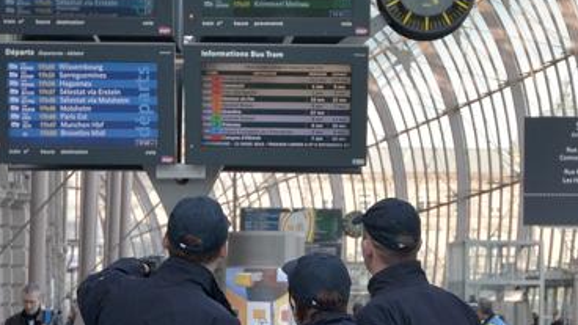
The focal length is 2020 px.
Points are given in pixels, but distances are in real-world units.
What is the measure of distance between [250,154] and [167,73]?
70cm

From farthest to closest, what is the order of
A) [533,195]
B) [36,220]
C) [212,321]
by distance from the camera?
[36,220], [533,195], [212,321]

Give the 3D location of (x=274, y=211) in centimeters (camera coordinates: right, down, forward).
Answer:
(-46, 150, 6240)

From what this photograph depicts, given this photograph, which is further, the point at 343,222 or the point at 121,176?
the point at 343,222

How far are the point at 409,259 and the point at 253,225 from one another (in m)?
55.0

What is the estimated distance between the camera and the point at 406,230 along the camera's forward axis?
7.18 meters

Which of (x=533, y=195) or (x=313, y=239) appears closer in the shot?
(x=533, y=195)

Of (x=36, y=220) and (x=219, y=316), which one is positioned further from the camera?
(x=36, y=220)

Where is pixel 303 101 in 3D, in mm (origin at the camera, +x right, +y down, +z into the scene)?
(91, -371, 12252)

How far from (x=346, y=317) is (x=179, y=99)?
6.75 meters

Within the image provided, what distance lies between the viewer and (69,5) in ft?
39.9

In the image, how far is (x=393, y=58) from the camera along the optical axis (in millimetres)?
78245

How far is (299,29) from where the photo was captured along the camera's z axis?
1220 cm

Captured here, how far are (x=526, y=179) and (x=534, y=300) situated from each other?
134ft

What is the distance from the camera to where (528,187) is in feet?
85.3

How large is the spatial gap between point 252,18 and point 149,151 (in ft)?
3.36

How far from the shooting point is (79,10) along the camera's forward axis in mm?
12113

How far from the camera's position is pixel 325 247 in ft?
185

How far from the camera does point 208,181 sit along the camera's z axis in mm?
12186

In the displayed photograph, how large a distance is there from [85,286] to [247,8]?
16.8ft

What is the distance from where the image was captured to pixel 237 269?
19724 mm

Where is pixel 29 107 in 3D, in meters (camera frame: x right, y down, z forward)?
(-1.58, -0.33, 12.27)

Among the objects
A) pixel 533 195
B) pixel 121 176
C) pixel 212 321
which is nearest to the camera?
pixel 212 321
